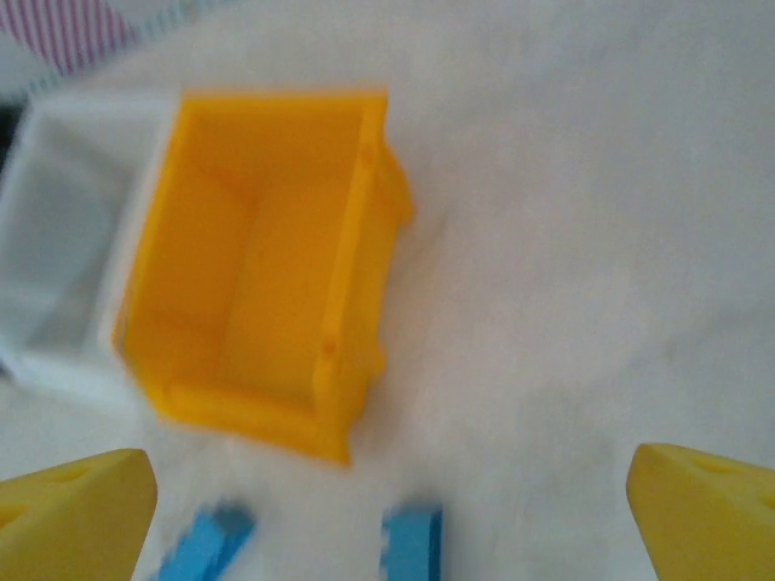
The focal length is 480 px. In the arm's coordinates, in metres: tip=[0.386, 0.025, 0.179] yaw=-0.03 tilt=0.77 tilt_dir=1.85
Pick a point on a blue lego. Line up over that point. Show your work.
Blue lego: at (409, 529)
Where the gripper would land: (480, 439)
Offset right in the picture ~ -0.033 m
Offset up in the picture ~ -0.040 m
Picture right, in the arm's axes = (cos(yaw), sin(yaw)) = (cos(-0.03), sin(-0.03)) = (1.000, -0.030)
Picture up, in the arm's axes = (-sin(yaw), cos(yaw)) = (0.030, 1.000)
Move = offset right * picture right + offset up * picture up = -0.033 * (1.000, -0.030) + (-0.040) * (0.030, 1.000) = (-0.034, -0.039) m
Target = tip + move = (0.386, 0.025) + (-0.034, -0.039) = (0.352, -0.014) m
Length of the move = sqrt((-0.034)**2 + (-0.039)**2) = 0.052 m
Lined up before moving (within 0.02 m)? 0.052 >= 0.02, so no
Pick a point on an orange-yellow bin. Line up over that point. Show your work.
Orange-yellow bin: at (246, 335)
Where the gripper would land: (480, 439)
Offset right in the picture ~ -0.139 m
Offset up in the picture ~ 0.062 m
Picture right, in the arm's axes = (cos(yaw), sin(yaw)) = (cos(-0.03), sin(-0.03)) = (1.000, -0.030)
Picture up, in the arm's axes = (-sin(yaw), cos(yaw)) = (0.030, 1.000)
Move = offset right * picture right + offset up * picture up = -0.139 * (1.000, -0.030) + 0.062 * (0.030, 1.000) = (-0.137, 0.066) m
Target = tip + move = (0.386, 0.025) + (-0.137, 0.066) = (0.249, 0.091) m
Length of the move = sqrt((-0.137)**2 + 0.066**2) = 0.152 m
Lined up before moving (within 0.02 m)? 0.152 >= 0.02, so no
